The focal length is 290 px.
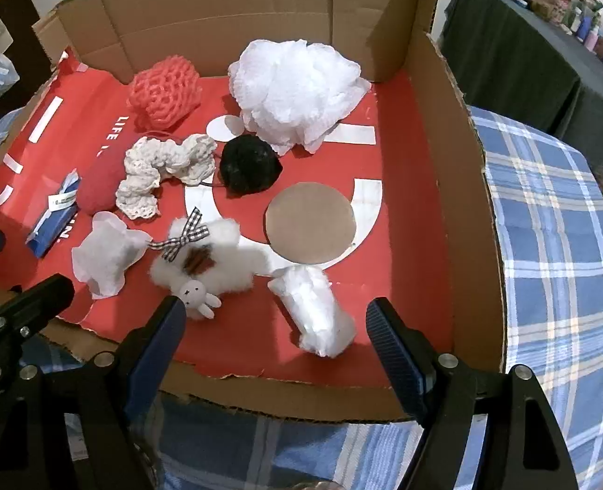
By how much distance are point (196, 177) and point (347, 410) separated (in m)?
0.167

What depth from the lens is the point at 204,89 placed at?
23.8cm

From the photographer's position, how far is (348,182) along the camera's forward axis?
19.6cm

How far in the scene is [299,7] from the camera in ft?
0.579

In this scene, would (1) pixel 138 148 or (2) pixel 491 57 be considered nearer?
(1) pixel 138 148

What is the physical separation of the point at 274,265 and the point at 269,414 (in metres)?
0.089

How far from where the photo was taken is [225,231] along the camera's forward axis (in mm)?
166

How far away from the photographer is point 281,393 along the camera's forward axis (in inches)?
4.81

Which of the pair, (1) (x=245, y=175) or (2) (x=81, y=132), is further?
(2) (x=81, y=132)

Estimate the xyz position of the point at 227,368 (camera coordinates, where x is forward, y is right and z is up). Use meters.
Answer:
(0.141, -0.038, -0.067)

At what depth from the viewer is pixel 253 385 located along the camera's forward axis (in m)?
0.127

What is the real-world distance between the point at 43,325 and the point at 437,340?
0.186m

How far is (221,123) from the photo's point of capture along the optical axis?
0.218 m

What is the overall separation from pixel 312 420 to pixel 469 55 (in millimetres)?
1053

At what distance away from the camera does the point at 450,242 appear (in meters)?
0.137

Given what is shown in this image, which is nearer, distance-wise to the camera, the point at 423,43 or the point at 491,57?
the point at 423,43

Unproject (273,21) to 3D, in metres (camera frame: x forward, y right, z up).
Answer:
(0.191, -0.019, 0.188)
